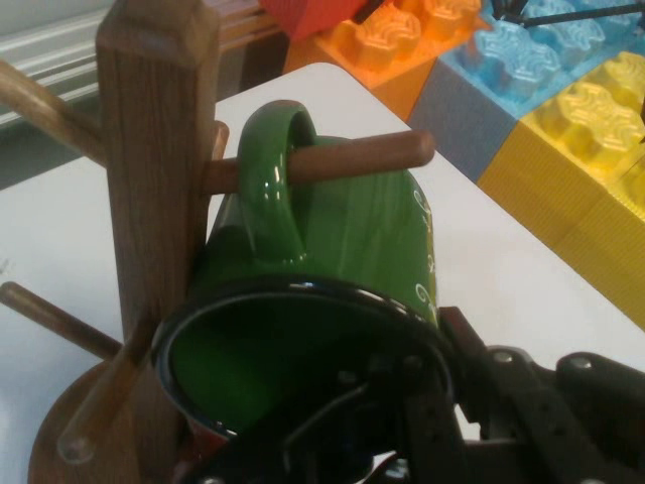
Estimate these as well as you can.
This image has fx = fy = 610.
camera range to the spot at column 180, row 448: 28.7 cm.
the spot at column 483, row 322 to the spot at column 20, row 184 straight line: 38.0 cm.
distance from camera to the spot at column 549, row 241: 93.3 cm.
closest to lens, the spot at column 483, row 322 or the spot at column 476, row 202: The spot at column 483, row 322.
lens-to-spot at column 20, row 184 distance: 46.8 cm.
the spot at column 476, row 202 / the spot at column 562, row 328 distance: 14.0 cm.
